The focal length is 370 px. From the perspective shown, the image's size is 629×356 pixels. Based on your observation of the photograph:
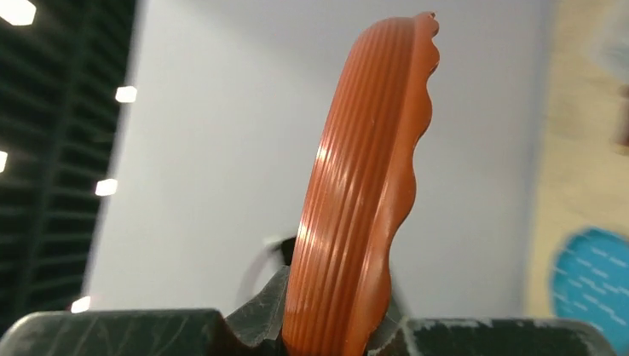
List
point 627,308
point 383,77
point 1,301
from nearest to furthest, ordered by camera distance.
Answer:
point 383,77 → point 627,308 → point 1,301

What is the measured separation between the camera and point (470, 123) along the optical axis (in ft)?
2.717

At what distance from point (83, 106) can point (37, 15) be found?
0.517 meters

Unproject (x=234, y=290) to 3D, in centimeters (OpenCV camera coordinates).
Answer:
(-17.1, 24.2, 78.9)

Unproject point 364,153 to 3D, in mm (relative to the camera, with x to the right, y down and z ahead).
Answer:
(10, -5, 73)

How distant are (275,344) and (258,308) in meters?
0.024

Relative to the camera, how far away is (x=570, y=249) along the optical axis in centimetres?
63.4

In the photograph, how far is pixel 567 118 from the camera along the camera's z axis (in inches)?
27.85

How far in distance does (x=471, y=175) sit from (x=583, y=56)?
0.988 ft

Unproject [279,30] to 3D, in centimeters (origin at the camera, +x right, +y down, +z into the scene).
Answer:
(-7.8, -33.2, 83.4)

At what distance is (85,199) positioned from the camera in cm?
231.1

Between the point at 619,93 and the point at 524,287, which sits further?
the point at 524,287

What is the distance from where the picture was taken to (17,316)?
194.2cm

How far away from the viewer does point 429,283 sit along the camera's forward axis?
80.0 cm

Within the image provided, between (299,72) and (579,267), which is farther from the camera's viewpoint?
(299,72)

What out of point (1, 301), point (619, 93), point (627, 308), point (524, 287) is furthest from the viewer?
point (1, 301)

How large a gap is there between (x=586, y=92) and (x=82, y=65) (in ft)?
8.279

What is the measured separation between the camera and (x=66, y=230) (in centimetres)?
219.1

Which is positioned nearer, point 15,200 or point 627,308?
point 627,308

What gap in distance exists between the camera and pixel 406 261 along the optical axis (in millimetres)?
803

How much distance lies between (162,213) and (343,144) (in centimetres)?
80.0

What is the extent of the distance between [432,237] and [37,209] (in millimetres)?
2150

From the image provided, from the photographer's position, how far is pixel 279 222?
80.0 centimetres
